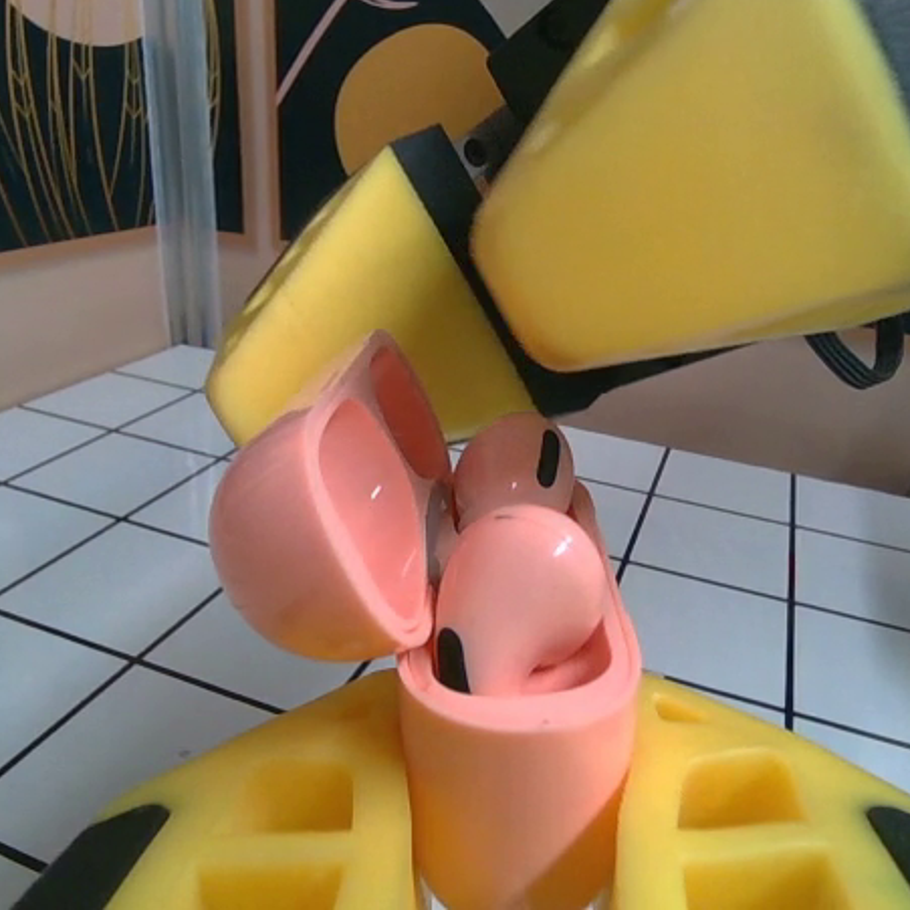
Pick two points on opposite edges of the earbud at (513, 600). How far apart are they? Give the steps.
Real span ≈ 1.4 cm
Endpoints: (438, 600), (606, 600)
Apparent span = 606 - 438 = 168 px
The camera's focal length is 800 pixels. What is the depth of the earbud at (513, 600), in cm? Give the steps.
Depth = focal length · real span / apparent span = 800 · 1.4 / 168 = 6.7 cm
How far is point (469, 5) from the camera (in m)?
0.672
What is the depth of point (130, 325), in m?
0.802
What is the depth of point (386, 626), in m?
0.059
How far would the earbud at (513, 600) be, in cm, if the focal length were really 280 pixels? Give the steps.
Depth = focal length · real span / apparent span = 280 · 1.4 / 168 = 2.3 cm
